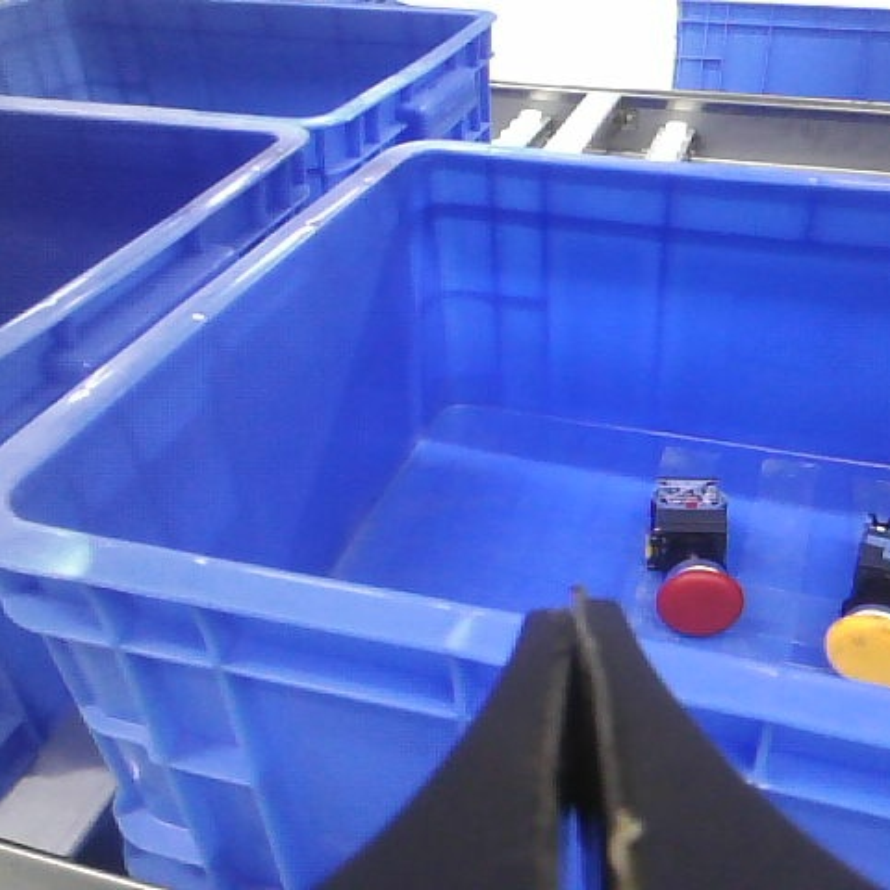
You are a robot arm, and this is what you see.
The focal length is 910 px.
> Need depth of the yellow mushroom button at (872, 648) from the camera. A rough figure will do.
35 centimeters
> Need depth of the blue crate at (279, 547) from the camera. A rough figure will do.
37 centimeters
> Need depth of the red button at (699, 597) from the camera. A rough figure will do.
38 centimeters
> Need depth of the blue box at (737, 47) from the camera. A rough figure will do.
109 centimeters
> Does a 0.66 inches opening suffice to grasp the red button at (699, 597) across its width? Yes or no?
No
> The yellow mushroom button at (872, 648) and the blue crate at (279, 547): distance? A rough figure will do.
24 centimeters
